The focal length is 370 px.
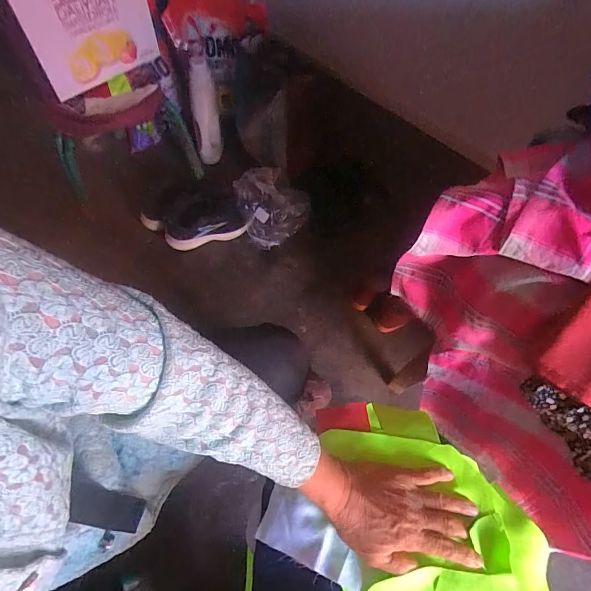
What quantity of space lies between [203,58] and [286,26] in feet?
0.90

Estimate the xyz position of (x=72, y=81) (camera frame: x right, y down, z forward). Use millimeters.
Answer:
(-516, -496, 852)

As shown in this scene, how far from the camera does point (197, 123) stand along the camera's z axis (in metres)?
1.10

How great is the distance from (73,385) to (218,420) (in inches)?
4.82

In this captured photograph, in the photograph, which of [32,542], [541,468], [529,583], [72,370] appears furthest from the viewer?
[541,468]

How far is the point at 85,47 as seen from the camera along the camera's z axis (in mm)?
825

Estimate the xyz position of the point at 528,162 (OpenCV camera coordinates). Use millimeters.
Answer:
(300, -172, 474)

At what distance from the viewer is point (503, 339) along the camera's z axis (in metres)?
0.49

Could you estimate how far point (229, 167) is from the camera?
121.4 centimetres

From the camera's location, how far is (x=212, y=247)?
3.329 feet

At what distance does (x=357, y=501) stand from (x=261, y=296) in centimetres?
67.1

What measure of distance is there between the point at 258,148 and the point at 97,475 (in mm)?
992

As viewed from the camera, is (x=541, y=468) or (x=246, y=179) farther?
(x=246, y=179)

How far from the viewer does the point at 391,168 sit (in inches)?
40.33

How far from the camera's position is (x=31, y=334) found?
0.662 feet

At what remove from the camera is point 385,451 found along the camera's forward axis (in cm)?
42.8

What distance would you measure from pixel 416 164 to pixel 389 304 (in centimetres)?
38.4

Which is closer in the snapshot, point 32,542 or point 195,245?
point 32,542

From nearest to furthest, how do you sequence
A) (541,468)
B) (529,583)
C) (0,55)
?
(529,583) < (541,468) < (0,55)

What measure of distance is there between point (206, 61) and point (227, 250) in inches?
20.19

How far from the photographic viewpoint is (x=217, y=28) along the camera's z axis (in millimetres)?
946

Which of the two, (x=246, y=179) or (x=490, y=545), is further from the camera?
(x=246, y=179)

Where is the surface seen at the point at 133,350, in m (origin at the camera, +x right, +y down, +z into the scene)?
(-0.115, 0.039, 0.261)
